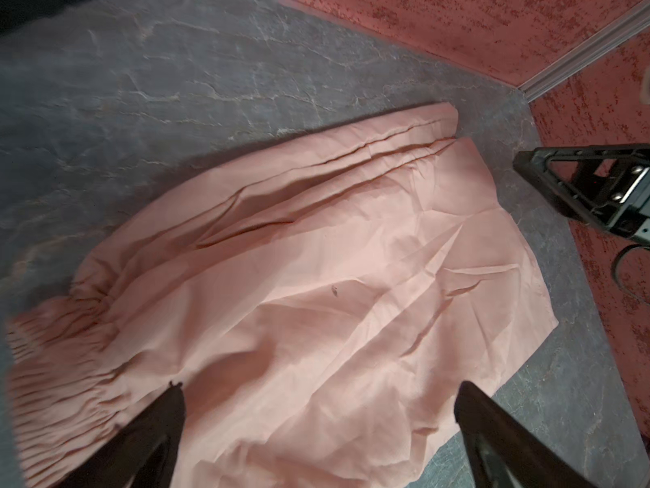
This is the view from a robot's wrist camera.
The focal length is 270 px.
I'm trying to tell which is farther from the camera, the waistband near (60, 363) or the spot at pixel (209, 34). the spot at pixel (209, 34)
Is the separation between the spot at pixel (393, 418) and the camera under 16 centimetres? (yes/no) no
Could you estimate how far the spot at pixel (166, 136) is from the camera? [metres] 0.231 metres
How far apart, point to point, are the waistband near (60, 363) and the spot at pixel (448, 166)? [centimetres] 42.4 centimetres
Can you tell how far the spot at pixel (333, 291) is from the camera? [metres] 0.251 metres
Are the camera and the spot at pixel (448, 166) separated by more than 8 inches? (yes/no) yes
